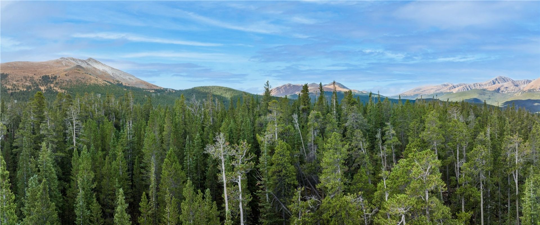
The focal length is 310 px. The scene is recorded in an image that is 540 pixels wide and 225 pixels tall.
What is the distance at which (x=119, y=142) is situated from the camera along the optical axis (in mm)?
56812

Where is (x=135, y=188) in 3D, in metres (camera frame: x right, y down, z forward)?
(-23.18, 13.16, 53.66)

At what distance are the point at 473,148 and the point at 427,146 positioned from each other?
20.0 feet

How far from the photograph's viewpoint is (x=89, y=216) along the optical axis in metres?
41.8

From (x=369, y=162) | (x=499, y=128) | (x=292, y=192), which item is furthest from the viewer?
(x=499, y=128)

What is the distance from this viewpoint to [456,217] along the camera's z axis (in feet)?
161

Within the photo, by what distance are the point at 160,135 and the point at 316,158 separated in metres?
33.6

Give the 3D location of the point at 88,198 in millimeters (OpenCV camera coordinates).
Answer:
(-25053, 11916, 42750)

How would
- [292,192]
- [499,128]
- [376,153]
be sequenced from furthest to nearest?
[499,128], [376,153], [292,192]

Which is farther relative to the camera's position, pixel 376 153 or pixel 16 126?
pixel 16 126

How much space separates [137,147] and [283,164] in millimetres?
36448

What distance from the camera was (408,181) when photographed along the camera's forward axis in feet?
105

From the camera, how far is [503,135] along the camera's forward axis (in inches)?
2704

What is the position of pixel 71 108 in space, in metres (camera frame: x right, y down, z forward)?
(-41.17, -0.90, 64.19)

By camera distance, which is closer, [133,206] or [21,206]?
[21,206]

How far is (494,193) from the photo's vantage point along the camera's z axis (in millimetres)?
47062

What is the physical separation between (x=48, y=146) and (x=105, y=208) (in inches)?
696

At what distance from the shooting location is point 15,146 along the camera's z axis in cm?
6612

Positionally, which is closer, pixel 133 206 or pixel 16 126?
pixel 133 206

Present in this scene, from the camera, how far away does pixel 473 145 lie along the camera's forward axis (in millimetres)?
53656

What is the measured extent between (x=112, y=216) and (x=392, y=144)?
47.5 meters

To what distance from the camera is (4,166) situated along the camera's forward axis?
92.5ft

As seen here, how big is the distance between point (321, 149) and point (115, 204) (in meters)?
31.9
